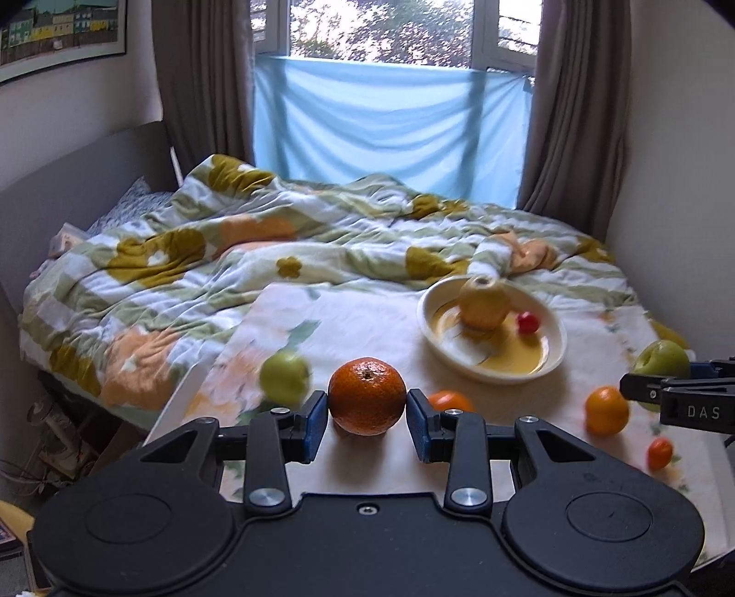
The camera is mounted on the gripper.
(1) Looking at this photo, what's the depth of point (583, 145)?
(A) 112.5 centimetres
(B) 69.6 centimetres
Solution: (A) 112.5 centimetres
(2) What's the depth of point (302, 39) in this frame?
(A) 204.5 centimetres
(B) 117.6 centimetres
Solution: (B) 117.6 centimetres
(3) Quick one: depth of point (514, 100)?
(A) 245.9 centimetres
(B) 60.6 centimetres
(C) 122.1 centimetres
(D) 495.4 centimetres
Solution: (C) 122.1 centimetres
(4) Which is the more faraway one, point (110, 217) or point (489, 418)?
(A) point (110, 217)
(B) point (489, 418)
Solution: (A) point (110, 217)
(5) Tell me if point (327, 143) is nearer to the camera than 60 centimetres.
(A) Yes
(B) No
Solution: (B) No
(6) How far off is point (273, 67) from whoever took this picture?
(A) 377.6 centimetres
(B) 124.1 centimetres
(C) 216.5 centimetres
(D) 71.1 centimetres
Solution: (B) 124.1 centimetres
